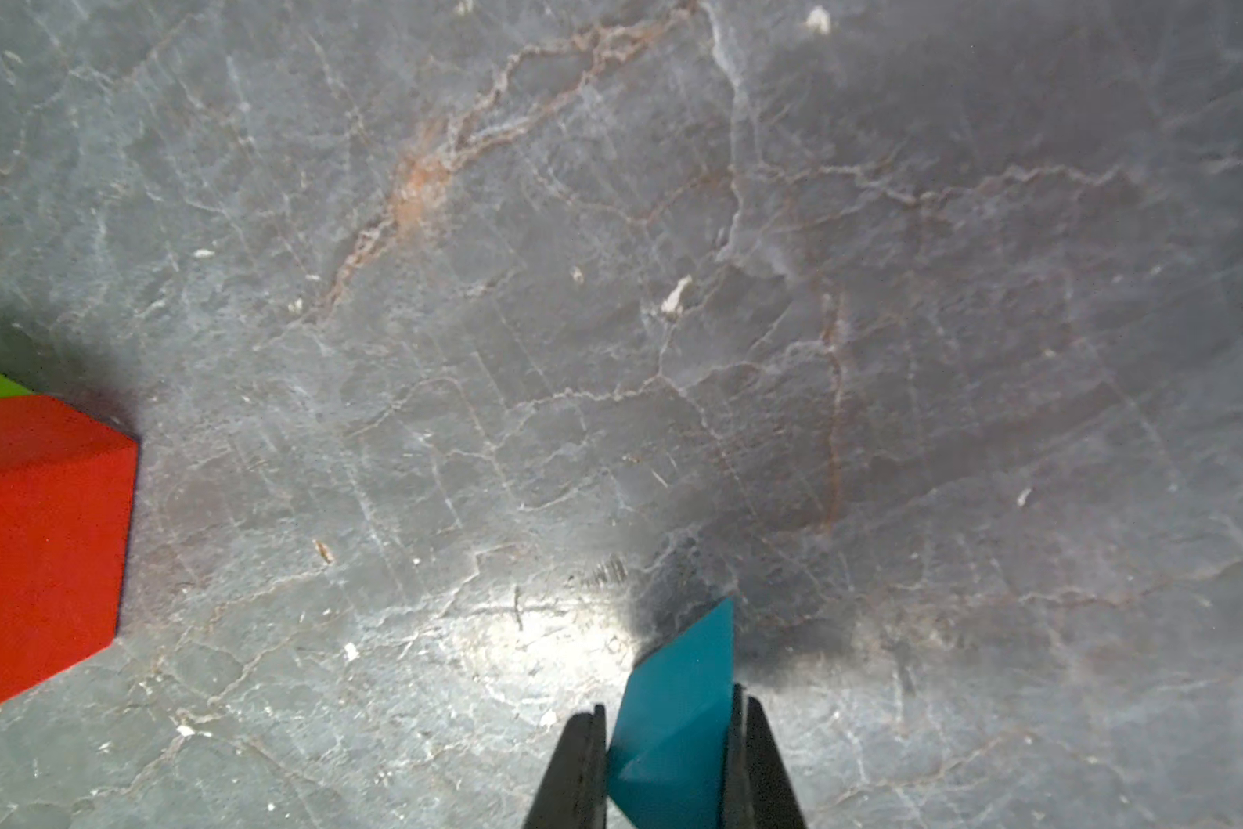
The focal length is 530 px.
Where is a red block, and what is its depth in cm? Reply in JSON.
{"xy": [19, 477], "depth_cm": 11.1}
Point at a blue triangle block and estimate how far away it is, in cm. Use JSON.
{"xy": [665, 755], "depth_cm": 8.6}
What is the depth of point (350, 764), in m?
0.14
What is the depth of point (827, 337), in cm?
9.9
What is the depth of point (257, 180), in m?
0.11
